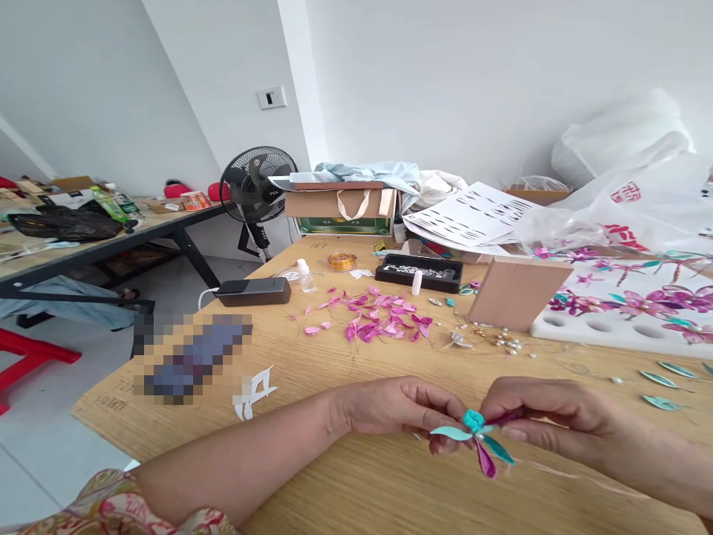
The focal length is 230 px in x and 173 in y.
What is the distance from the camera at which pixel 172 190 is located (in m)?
1.459

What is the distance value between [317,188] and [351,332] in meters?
0.463

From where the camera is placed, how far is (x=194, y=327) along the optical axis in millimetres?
335

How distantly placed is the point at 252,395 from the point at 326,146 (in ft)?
4.149

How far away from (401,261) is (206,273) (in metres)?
1.157

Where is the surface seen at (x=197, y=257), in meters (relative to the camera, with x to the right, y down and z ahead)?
(-0.871, -0.069, 1.190)

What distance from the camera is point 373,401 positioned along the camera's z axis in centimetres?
21.7

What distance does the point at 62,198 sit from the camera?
4.556ft

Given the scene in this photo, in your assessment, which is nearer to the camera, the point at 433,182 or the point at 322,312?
the point at 322,312

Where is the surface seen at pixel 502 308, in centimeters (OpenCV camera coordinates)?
(20.6, 7.7, 35.4)

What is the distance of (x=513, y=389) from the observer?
189mm

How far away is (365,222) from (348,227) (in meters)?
0.062

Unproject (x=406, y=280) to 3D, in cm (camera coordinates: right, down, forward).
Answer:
(10.1, 3.5, 49.3)

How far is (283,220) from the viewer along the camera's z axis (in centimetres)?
131.8

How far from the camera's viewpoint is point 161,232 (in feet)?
3.145

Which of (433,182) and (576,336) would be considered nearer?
(576,336)

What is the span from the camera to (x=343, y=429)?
0.230 m

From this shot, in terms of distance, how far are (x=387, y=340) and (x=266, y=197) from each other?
0.870 meters

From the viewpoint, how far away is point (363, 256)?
0.604m

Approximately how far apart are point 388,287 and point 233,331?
0.305 meters
